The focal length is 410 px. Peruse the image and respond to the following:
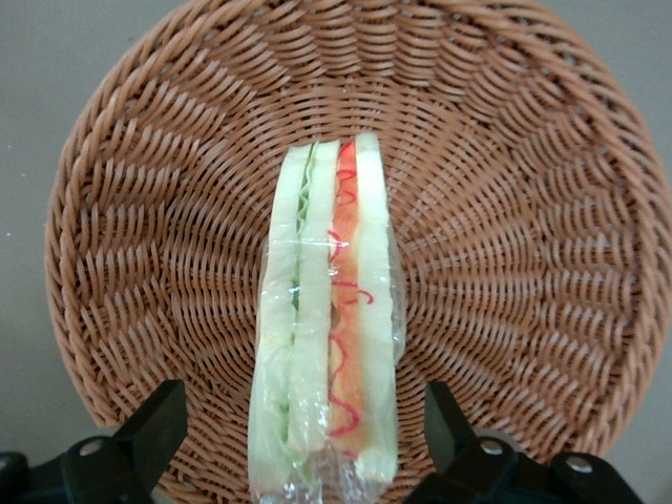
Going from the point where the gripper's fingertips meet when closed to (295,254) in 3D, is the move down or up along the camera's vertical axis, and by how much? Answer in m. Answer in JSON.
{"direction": "up", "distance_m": 0.053}

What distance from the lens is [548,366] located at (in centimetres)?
22.1

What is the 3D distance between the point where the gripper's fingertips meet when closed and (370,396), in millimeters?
42

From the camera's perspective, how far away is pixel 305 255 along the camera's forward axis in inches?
5.65

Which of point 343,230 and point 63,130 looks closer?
point 343,230

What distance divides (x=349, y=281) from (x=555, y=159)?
129mm

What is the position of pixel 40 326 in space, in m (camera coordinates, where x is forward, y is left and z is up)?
(0.262, 0.193, -0.044)

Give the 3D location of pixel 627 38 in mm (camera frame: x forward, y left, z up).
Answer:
(213, -151, 115)

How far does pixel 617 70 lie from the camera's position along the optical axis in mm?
216

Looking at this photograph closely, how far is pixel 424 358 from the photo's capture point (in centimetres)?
24.0

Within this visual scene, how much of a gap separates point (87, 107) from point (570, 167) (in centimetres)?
22.3

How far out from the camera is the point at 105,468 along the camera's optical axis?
96mm

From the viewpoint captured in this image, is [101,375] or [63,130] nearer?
[101,375]

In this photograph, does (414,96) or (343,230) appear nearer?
(343,230)

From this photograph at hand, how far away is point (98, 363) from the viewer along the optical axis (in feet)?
0.688

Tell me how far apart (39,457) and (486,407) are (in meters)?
0.302

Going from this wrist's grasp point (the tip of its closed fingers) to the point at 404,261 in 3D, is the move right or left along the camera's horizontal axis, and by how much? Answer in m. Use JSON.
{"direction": "right", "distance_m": 0.049}

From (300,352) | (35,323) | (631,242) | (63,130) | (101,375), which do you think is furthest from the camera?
(35,323)

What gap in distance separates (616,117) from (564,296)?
0.094m

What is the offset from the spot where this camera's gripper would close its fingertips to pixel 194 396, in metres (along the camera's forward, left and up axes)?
(0.079, 0.074, -0.031)

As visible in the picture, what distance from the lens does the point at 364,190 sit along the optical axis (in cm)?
15.1

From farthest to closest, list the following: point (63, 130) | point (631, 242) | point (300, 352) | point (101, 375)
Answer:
point (63, 130)
point (101, 375)
point (631, 242)
point (300, 352)

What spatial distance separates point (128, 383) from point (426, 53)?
0.227 metres

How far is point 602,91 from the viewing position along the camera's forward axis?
0.540 ft

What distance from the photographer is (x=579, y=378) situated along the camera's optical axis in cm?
20.7

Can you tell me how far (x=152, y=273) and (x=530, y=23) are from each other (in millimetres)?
224

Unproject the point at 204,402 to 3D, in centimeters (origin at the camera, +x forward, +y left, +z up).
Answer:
(24.5, 8.1, -8.7)
